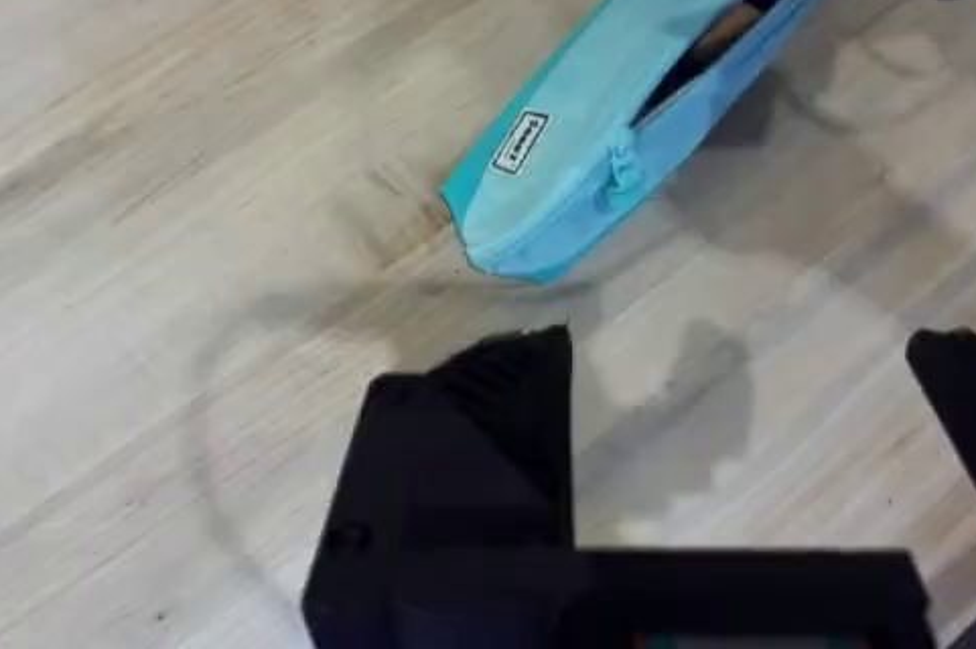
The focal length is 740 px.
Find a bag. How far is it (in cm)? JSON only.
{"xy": [621, 112], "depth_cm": 32.1}
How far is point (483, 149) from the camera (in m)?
0.36
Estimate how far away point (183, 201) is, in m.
0.36
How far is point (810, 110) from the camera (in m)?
0.43
